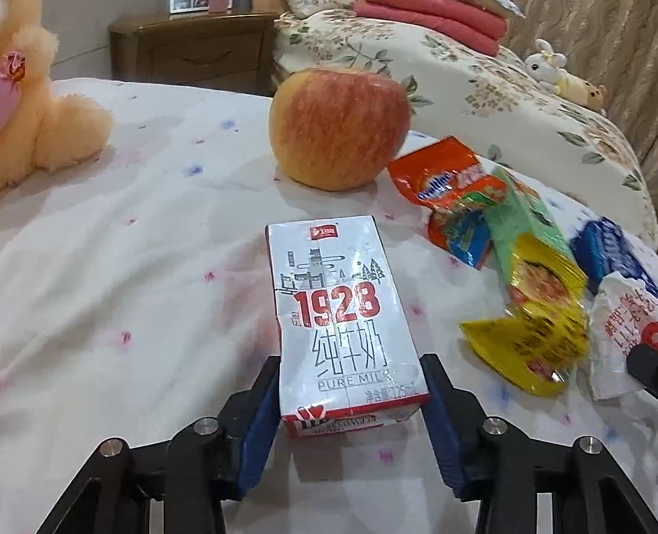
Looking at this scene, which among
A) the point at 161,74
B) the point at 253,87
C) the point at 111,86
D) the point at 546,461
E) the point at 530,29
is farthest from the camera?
the point at 530,29

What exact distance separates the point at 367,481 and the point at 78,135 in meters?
0.283

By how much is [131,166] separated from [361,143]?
0.537 ft

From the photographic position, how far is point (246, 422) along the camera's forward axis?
7.9cm

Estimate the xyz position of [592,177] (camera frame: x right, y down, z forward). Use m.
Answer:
(0.644, -0.229, 0.626)

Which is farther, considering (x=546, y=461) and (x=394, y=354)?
(x=394, y=354)

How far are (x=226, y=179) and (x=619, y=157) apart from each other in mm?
944

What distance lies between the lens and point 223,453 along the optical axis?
0.070 meters

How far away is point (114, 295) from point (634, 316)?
25.7cm

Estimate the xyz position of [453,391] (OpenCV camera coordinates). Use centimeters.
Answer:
(3.6, 3.6, 8.9)

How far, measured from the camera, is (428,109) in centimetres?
84.0

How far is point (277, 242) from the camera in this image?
134 millimetres

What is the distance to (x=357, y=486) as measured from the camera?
0.101 metres

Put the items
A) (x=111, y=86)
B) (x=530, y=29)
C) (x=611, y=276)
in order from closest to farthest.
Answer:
(x=611, y=276), (x=111, y=86), (x=530, y=29)

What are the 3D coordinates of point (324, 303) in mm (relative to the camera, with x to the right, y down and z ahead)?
(-1, 12, 117)

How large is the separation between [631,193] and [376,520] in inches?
36.03

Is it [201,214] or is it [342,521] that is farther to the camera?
[201,214]

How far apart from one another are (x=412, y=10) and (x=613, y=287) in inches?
48.62

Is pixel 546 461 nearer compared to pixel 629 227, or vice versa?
pixel 546 461

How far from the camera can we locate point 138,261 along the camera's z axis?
0.151 meters

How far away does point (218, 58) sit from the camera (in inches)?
36.30

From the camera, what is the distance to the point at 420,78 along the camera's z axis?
0.831 metres

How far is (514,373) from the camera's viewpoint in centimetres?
13.6
